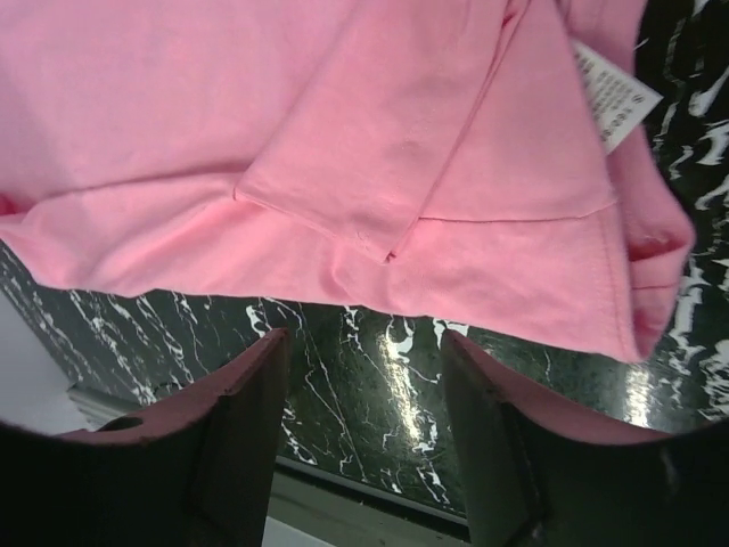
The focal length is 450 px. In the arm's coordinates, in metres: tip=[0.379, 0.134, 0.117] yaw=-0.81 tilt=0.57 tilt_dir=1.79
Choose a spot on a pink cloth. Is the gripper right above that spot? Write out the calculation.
Pink cloth: at (391, 156)
Spot straight below the gripper: (460, 221)
Error right in the image: about -0.040 m
Error up in the image: about 0.026 m
Image right, in the arm's axes = (cos(yaw), sin(yaw)) = (cos(-0.81), sin(-0.81)) = (0.689, -0.724)
Image up, in the arm's axes = (-sin(yaw), cos(yaw)) = (0.724, 0.689)
Move = error right * image right + error up * image up = -0.040 * (0.689, -0.724) + 0.026 * (0.724, 0.689) = (-0.009, 0.047) m
Target = tip + move = (0.379, 0.134) + (-0.009, 0.047) = (0.370, 0.181) m
Length of the move = sqrt((-0.009)^2 + 0.047^2) = 0.048 m
Lined up (within 0.02 m)? 0.048 >= 0.02, so no
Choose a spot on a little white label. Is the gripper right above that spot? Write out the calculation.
Little white label: at (621, 101)
Spot straight below the gripper: (460, 221)
Error right in the image: about 0.055 m
Error up in the image: about 0.061 m
Image right, in the arm's axes = (cos(yaw), sin(yaw)) = (cos(-0.81), sin(-0.81)) = (0.689, -0.724)
Image up, in the arm's axes = (-sin(yaw), cos(yaw)) = (0.724, 0.689)
Move = error right * image right + error up * image up = 0.055 * (0.689, -0.724) + 0.061 * (0.724, 0.689) = (0.082, 0.002) m
Target = tip + move = (0.379, 0.134) + (0.082, 0.002) = (0.461, 0.136) m
Length of the move = sqrt(0.082^2 + 0.002^2) = 0.082 m
Lined up (within 0.02 m)? 0.082 >= 0.02, so no
